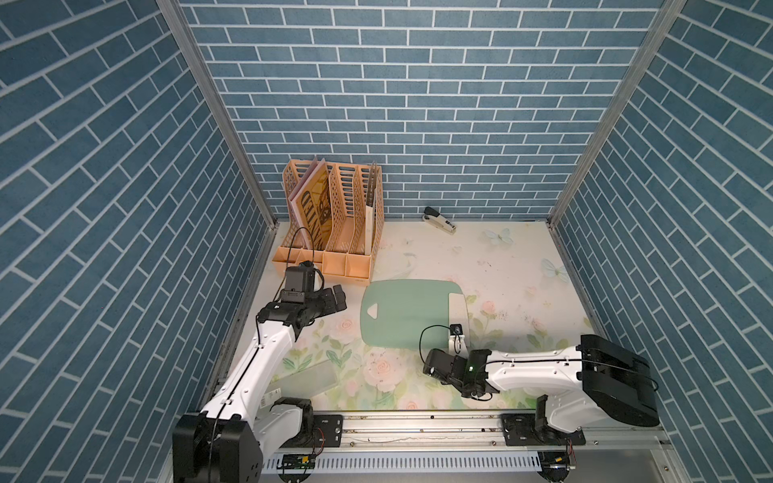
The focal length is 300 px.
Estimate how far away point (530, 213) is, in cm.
126.0
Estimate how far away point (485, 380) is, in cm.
57.3
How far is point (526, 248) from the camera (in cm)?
115.7
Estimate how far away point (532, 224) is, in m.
1.241
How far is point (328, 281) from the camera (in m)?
1.039
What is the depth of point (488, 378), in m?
0.567
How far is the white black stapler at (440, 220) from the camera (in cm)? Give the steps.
Endpoints: (424, 212), (456, 228)
Actual span ≈ 14.8 cm
Apparent span = √((456 − 424)² + (228 − 212)²) = 36 px
Distance from the camera = focal length × actual span ÷ apparent span = 300 × 14.8 ÷ 36 = 123.3 cm
